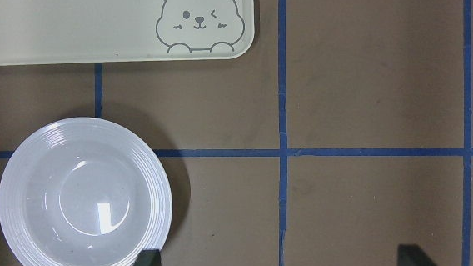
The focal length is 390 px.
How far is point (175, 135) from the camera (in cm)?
51.1
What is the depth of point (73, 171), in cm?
50.7
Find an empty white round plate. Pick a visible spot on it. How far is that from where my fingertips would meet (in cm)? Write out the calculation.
Where the fingertips would meet: at (276, 255), depth: about 16.0 cm
Empty white round plate: at (83, 214), depth: about 51.1 cm
Ahead = object depth - fingertip depth = 51.1 - 16.0 = 35.1 cm
Right of the fingertips: about -22.9 cm
Down from the fingertips: about 7.3 cm
Total distance = sqrt(ahead^2 + right^2 + down^2) = sqrt(35.1^2 + (-22.9)^2 + 7.3^2) = 42.5 cm
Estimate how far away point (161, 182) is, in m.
0.479
